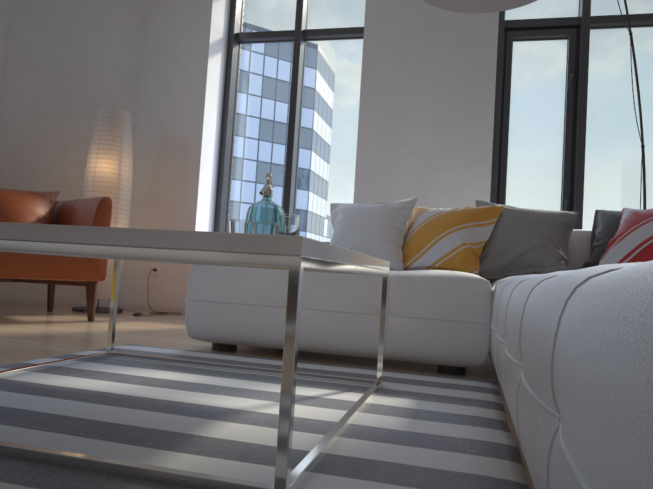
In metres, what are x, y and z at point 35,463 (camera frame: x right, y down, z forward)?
(-0.52, 0.39, 1.01)

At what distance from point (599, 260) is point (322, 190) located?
2.53 m

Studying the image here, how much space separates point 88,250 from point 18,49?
4.16 m

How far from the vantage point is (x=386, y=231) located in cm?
303

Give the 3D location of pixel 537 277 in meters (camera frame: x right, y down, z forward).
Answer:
(0.44, 0.07, 1.18)

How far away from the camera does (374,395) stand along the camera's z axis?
178 cm

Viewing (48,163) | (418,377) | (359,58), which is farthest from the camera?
(359,58)

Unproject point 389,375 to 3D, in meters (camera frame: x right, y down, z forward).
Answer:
(0.24, 0.51, 2.17)

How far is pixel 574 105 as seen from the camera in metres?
4.39

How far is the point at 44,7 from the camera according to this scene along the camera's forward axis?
4.48 meters

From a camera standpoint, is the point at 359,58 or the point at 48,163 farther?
the point at 359,58

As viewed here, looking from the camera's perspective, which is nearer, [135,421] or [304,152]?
[135,421]

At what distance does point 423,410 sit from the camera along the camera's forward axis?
63.9 inches

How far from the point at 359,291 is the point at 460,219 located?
863 millimetres

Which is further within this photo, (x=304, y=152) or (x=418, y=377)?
(x=304, y=152)

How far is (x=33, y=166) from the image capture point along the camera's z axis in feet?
14.5

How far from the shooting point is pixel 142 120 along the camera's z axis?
15.7 ft

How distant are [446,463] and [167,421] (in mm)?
651

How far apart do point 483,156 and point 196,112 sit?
7.64 feet

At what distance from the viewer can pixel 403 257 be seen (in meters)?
3.01

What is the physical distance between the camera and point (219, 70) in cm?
490

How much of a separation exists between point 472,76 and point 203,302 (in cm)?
274

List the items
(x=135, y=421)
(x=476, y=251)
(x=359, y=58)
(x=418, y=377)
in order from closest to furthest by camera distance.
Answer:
(x=135, y=421), (x=418, y=377), (x=476, y=251), (x=359, y=58)
